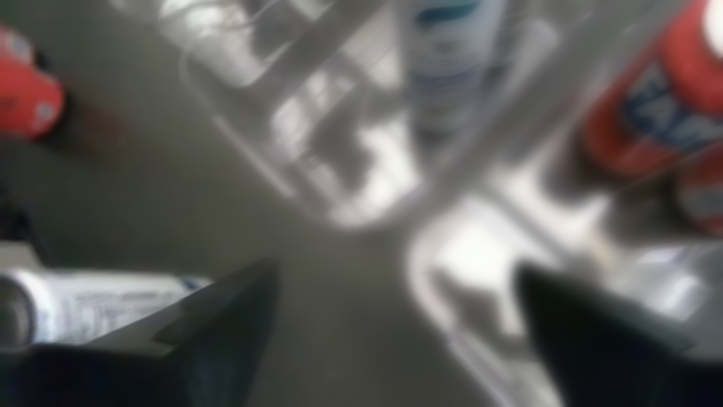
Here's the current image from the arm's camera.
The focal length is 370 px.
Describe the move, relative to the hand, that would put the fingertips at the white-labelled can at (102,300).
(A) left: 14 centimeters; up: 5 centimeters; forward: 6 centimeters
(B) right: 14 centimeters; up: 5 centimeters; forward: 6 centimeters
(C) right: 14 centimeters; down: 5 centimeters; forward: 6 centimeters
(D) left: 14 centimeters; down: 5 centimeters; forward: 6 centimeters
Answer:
(D) left: 14 centimeters; down: 5 centimeters; forward: 6 centimeters
